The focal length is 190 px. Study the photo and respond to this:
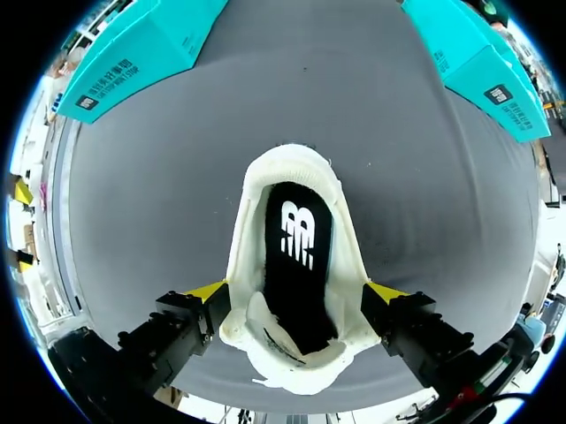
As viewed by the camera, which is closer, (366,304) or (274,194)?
(366,304)

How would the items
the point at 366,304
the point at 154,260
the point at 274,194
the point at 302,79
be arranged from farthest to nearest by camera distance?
1. the point at 154,260
2. the point at 302,79
3. the point at 274,194
4. the point at 366,304

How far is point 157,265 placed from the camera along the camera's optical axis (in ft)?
0.67

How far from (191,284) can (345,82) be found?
327mm

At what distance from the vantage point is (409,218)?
19.5cm

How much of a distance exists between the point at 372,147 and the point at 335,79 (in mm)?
102

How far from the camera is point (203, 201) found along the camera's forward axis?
7.75 inches

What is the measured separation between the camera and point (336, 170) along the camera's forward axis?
0.19 meters

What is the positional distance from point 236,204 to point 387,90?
9.53 inches

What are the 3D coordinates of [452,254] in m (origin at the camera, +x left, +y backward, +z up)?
(-0.228, -0.198, -0.055)

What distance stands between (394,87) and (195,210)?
0.31 m

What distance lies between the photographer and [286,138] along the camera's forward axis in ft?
0.62

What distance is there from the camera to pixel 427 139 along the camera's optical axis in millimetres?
186

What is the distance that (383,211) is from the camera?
0.20m

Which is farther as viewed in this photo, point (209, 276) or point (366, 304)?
point (209, 276)

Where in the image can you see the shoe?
(291, 344)

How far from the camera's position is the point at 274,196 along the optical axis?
15.5 centimetres

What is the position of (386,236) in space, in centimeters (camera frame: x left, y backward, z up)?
(-10.3, -19.8, -2.2)
